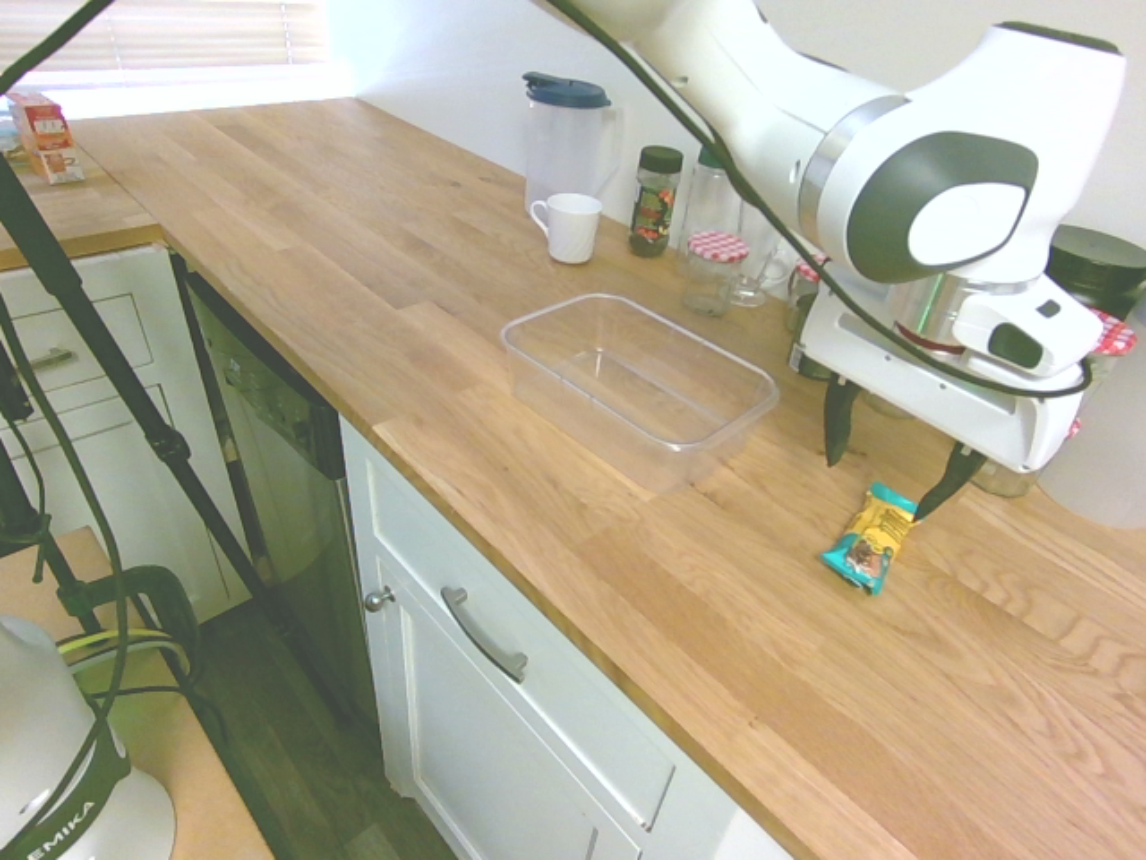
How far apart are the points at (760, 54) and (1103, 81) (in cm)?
17.5
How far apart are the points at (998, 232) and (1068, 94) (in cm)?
7.3
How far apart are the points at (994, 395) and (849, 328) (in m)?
0.113
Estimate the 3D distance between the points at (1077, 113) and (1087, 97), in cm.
0.8
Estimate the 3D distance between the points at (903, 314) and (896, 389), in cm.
7.4
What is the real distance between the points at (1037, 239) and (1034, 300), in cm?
4.3
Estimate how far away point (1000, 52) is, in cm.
36.6
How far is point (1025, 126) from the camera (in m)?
0.364
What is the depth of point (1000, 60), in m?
0.364
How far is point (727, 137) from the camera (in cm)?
44.2
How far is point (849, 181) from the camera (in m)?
0.368
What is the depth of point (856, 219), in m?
0.367
